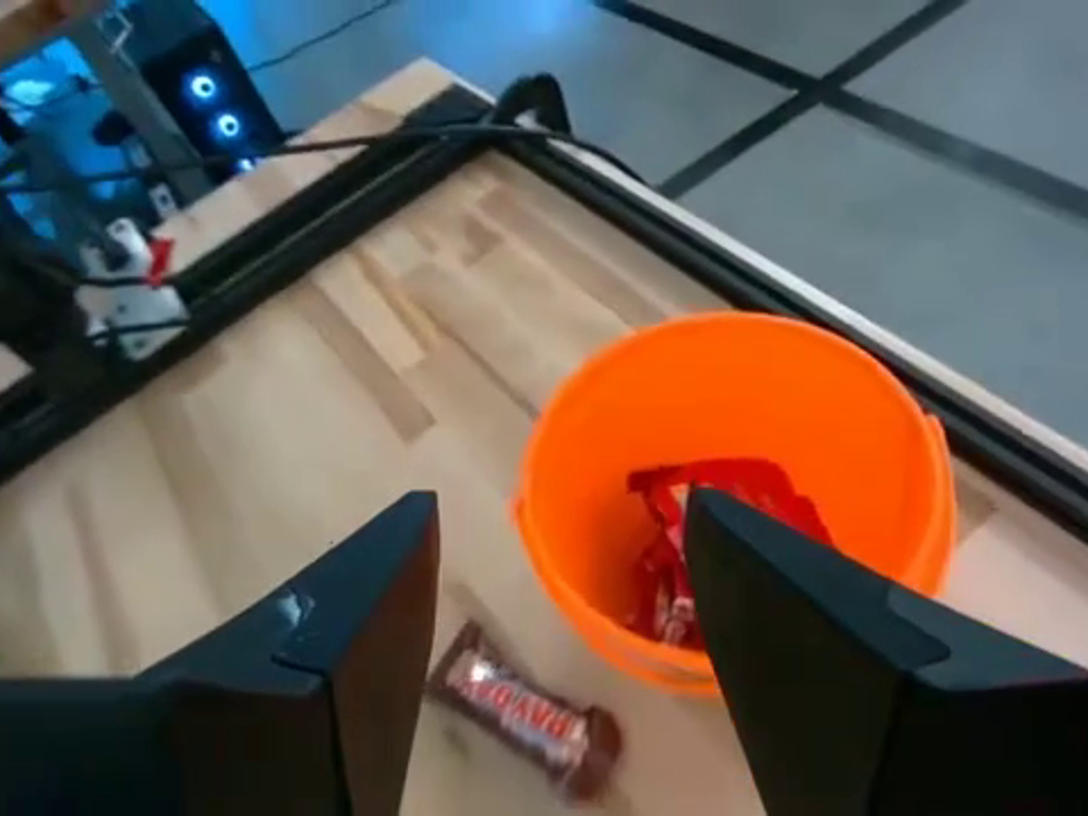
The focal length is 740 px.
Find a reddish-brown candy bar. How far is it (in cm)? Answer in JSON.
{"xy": [563, 733], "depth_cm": 31.8}
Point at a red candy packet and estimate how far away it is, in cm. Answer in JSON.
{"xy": [753, 479], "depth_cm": 34.4}
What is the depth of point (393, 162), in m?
0.62
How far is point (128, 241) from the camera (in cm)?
60.2
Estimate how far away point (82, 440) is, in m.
0.55
